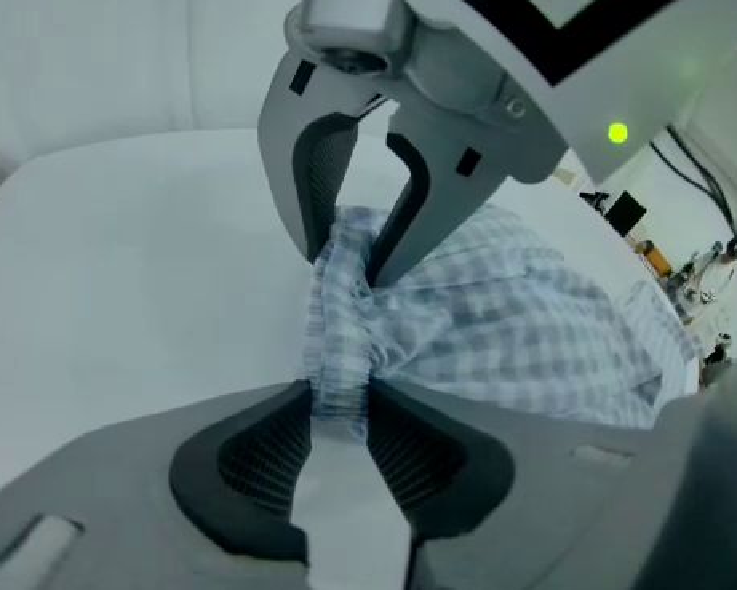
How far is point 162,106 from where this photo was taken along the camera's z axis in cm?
20.3

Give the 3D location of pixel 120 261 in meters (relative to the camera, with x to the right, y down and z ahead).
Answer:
(-0.165, -0.018, 0.113)

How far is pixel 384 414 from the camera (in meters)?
0.102

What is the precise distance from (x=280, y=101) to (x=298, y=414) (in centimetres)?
13.2

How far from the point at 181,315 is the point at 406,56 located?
153 millimetres

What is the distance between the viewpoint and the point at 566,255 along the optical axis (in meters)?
0.279

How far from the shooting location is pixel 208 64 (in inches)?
7.63

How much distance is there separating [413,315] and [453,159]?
9.3cm

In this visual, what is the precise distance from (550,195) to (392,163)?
364mm

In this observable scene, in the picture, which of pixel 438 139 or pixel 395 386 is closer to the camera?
pixel 438 139

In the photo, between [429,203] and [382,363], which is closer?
[429,203]

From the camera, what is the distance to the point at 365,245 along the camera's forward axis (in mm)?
141

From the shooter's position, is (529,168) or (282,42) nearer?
(529,168)

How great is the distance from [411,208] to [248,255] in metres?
0.111

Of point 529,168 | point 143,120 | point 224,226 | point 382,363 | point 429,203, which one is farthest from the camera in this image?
point 143,120

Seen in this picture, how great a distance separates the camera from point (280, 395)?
9.7cm

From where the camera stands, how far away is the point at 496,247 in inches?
6.99

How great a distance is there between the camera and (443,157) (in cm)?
7.8

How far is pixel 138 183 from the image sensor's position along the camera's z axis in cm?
15.3

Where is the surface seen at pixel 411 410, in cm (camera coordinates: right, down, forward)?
(1.6, 4.2, 8.5)

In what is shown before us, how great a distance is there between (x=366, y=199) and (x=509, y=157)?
0.540 feet

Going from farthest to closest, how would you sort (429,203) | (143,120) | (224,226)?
1. (143,120)
2. (224,226)
3. (429,203)

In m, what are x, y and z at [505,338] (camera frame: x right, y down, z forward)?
(0.092, 0.030, 0.154)
